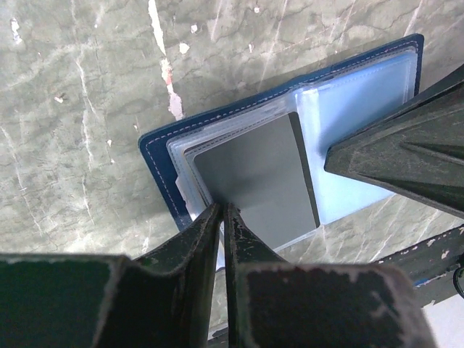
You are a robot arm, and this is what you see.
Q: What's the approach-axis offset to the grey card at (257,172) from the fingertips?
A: 13 millimeters.
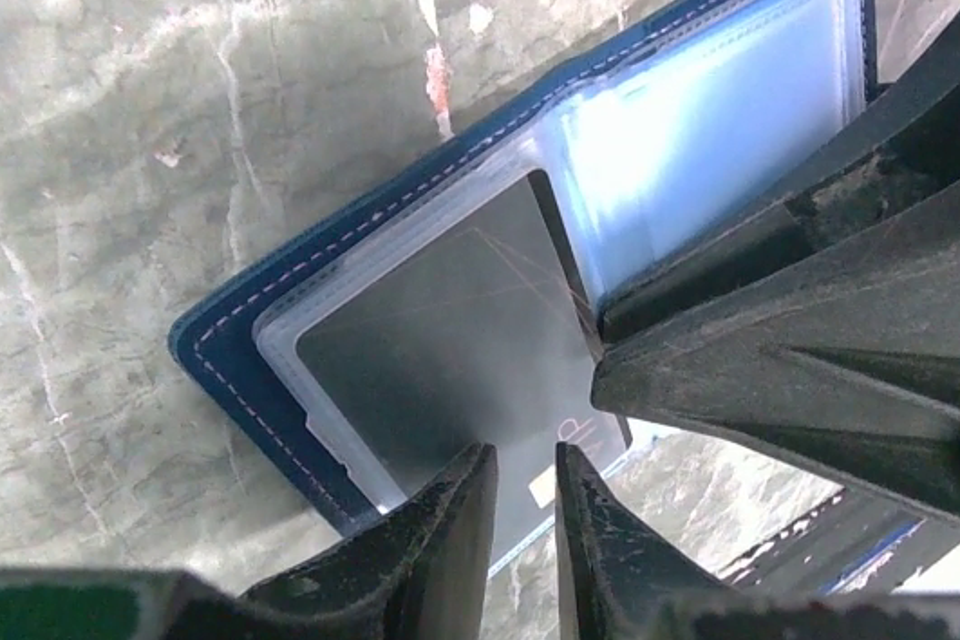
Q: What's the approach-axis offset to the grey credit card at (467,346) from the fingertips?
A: 10 millimeters.
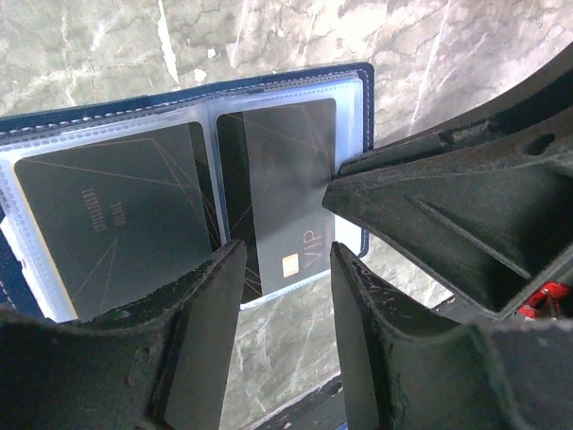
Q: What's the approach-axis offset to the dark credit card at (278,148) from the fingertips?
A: 35 millimeters.
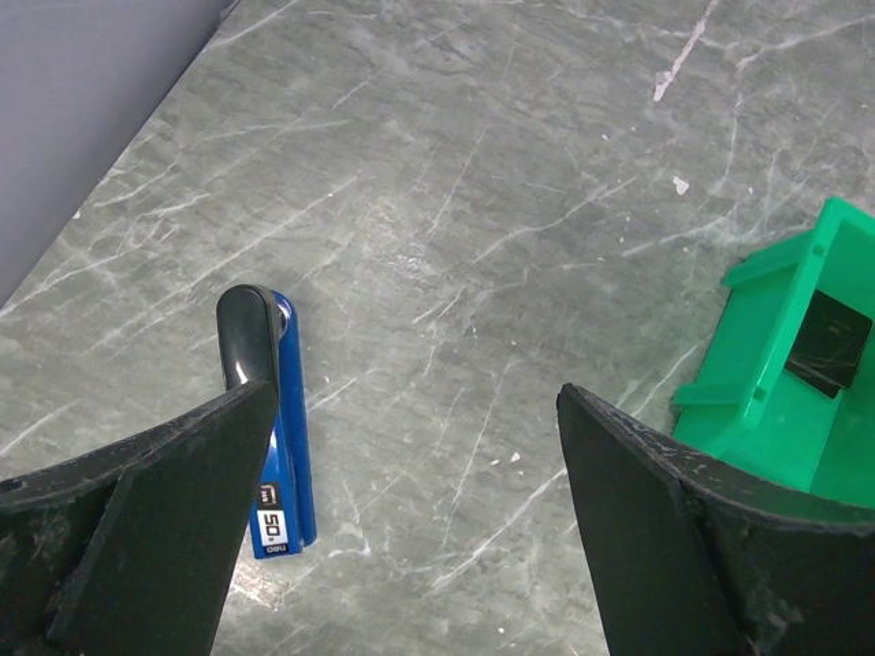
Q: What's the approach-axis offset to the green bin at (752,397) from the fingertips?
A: 72 millimeters.
